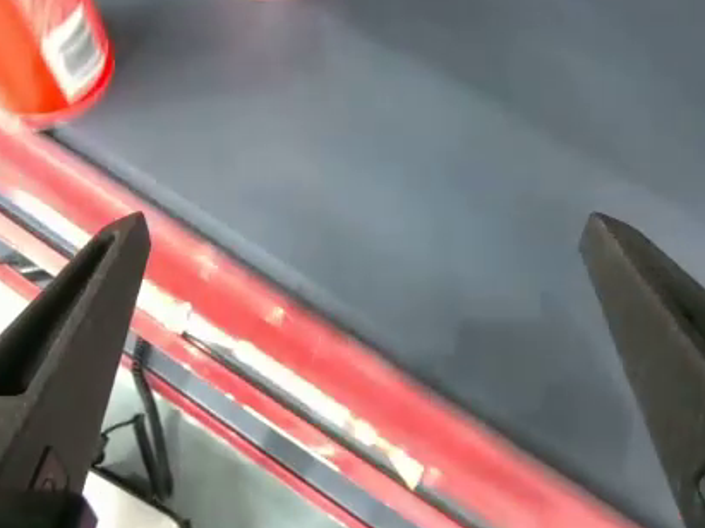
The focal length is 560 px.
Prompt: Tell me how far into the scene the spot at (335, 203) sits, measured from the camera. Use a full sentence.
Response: Judging by eye, the spot at (335, 203) is 243 millimetres from the camera.

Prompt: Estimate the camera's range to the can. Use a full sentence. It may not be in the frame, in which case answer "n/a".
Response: The range from the camera to the can is 191 millimetres.

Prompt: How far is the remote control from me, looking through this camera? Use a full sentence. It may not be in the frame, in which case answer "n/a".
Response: n/a

